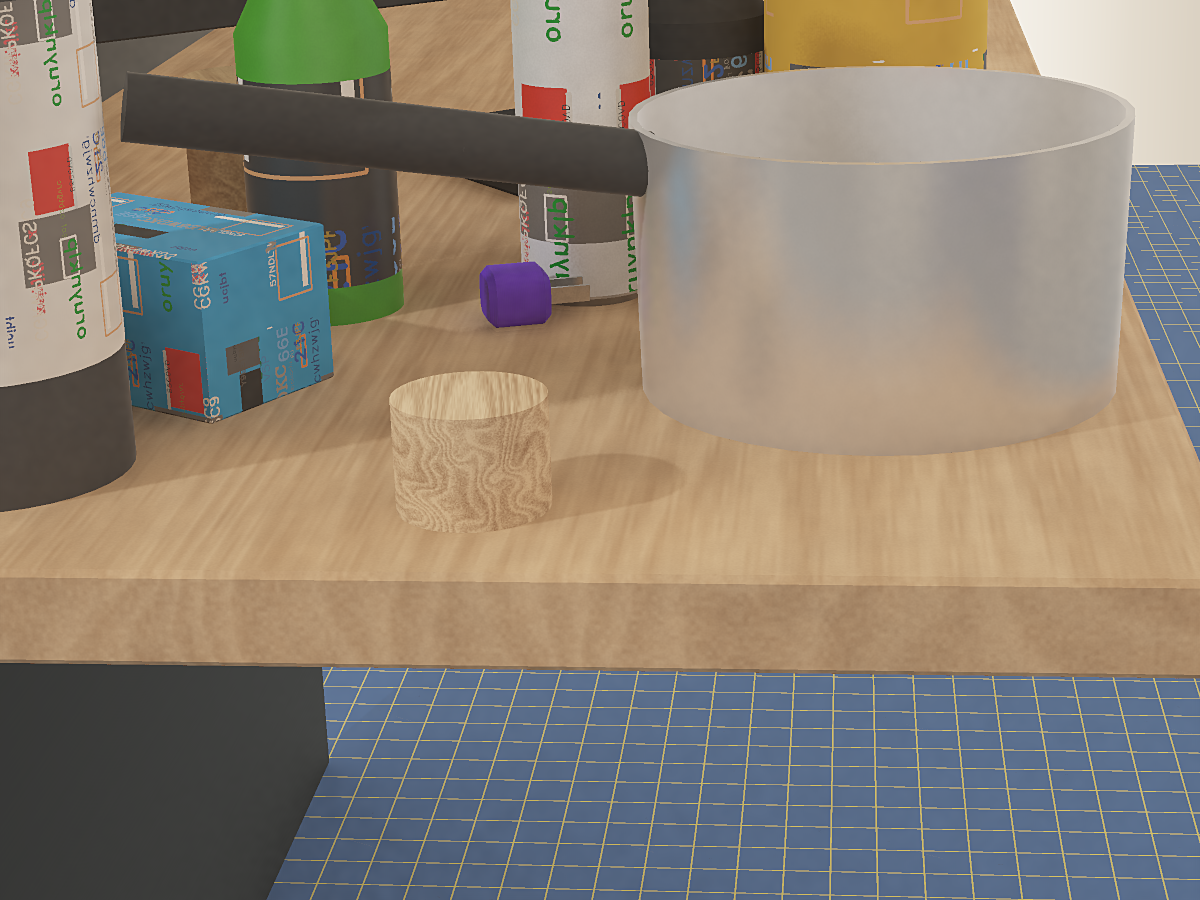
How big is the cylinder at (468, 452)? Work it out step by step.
Real size ≈ 4.7 cm
Opposite edges: (393, 457), (549, 447)
Apparent size = √((549 - 393)² + (457 - 447)²) = 156 px
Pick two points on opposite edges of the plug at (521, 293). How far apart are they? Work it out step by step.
Real size ≈ 4.2 cm
Opposite edges: (480, 297), (589, 287)
Apparent size = √((589 - 480)² + (297 - 287)²) = 109 px
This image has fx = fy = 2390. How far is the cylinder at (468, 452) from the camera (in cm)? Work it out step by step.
Depth = focal length · real size / apparent size = 2390 · 4.7 / 156 = 72.0 cm
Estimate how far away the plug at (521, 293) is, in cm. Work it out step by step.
Depth = focal length · real size / apparent size = 2390 · 4.2 / 109 = 92.1 cm
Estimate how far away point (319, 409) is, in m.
0.82
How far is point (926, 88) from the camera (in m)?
0.88
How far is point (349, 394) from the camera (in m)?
0.84
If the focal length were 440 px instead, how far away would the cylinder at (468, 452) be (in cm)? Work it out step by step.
Depth = focal length · real size / apparent size = 440 · 4.7 / 156 = 13.3 cm
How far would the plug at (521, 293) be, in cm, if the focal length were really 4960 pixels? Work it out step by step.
Depth = focal length · real size / apparent size = 4960 · 4.2 / 109 = 191.1 cm
